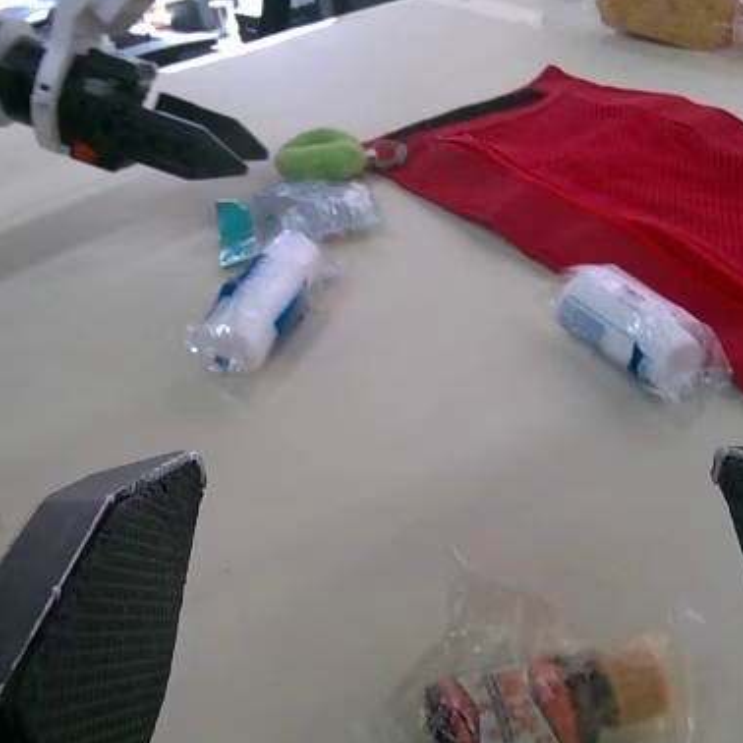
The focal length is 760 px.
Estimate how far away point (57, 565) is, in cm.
6.7
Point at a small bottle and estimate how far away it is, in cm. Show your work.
Location: (514, 720)
Endpoints: (434, 740), (667, 682)
Size in pixels = √((667 − 434)² + (740 − 682)²) = 240 px
Physical size ≈ 6.5 cm
Depth = focal length × physical size / size in pixels = 760 × 6.5 / 240 = 20.6 cm
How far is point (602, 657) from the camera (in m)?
0.212
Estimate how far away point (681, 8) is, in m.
0.573
